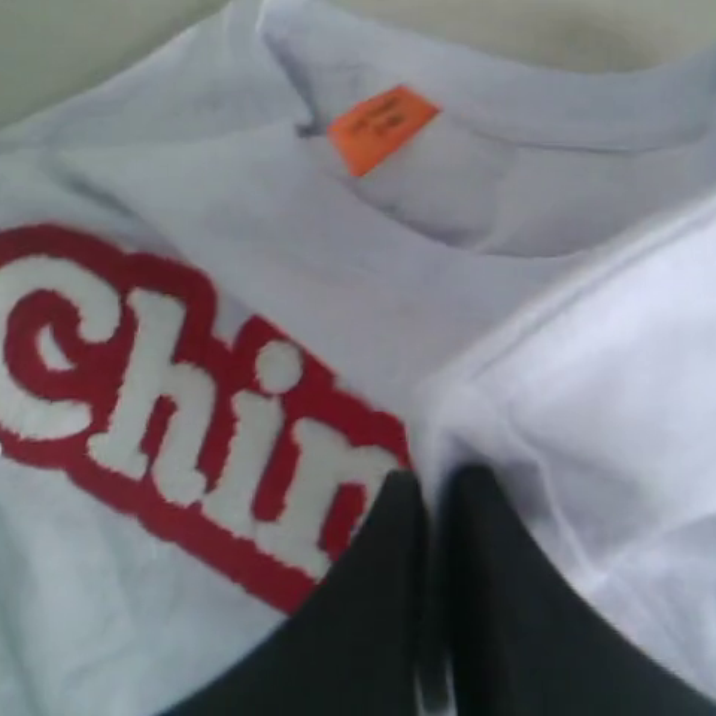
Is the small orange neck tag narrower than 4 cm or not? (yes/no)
Yes
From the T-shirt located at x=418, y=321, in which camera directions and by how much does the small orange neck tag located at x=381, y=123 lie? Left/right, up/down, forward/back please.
Left by 1.2 cm / up by 6.2 cm / forward by 1.9 cm
